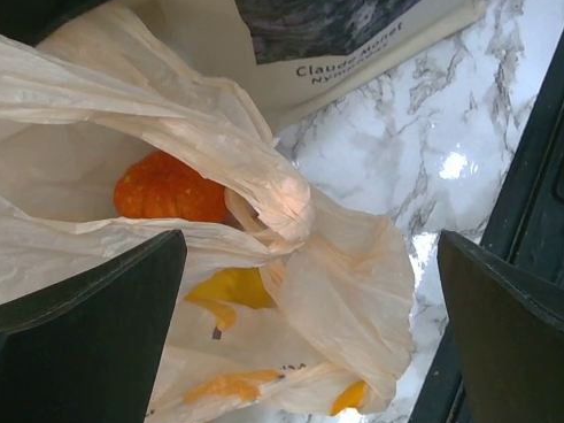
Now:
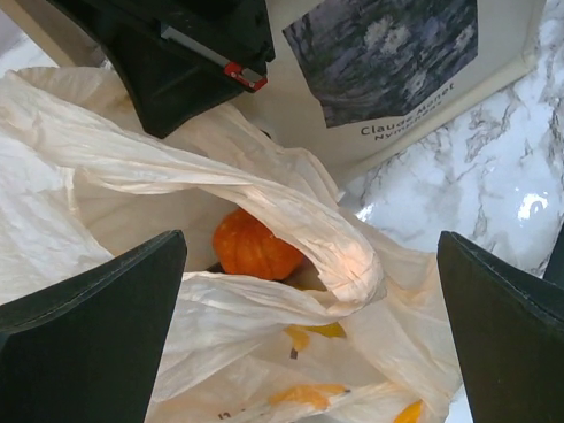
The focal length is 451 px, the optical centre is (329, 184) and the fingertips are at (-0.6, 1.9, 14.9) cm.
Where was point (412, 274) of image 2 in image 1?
[356, 238]
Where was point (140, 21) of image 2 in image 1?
out of view
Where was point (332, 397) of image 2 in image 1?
[263, 385]
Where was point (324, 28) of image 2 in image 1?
out of view
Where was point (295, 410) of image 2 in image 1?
[219, 405]
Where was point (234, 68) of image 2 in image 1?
out of view
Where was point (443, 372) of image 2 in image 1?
[391, 352]
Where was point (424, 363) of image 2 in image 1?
[370, 343]
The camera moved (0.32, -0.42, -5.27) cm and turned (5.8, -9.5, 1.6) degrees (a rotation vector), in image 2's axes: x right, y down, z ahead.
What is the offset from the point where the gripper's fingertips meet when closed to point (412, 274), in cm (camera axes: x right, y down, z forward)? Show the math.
Match in image 1: (356, 238)
Lens distortion: small
Corrected for the turn = (356, 238) rotated by (-5.8, 9.5, -1.6) degrees = (436, 285)
Parallax in x = 436 − 412 = 24 px
Pixels from centre = 436 − 329 = 107 px
Depth = (focal length × move right − pixels from centre × move ahead) ÷ parallax = (451 × 0.32 − 107 × (-5.27)) ÷ 24 = (144.32 − (-563.89)) ÷ 24 = 708.21 ÷ 24 = 29.5 cm
Right of the camera = (x − centre x) × depth ÷ focal length = (412 − 329) × 29.5 ÷ 451 = 5.4 cm
Down from the camera = (y − centre y) × depth ÷ focal length = (274 − 184) × 29.5 ÷ 451 = 5.9 cm
Offset = (right, down, depth) − fingertips = (5.4, 5.9, 29.5) − (-0.6, 1.9, 14.9) = (6.0, 4.0, 14.6) cm
If I closed now, would that point be between the fingertips? no
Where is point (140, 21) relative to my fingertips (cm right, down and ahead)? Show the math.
Match in image 1: out of view, so can't triangulate
Estimated depth ≈ 16.6 cm
Right of the camera = (x − centre x) × depth ÷ focal length = (140 − 329) × 16.6 ÷ 451 = -7.0 cm
Down from the camera = (y − centre y) × depth ÷ focal length = (21 − 184) × 16.6 ÷ 451 = -6.0 cm
Offset = (right, down, depth) − fingertips = (-7.0, -6.0, 16.6) − (-0.6, 1.9, 14.9) = (-6.4, -7.9, 1.7) cm
If I closed now, would that point be between the fingertips? no
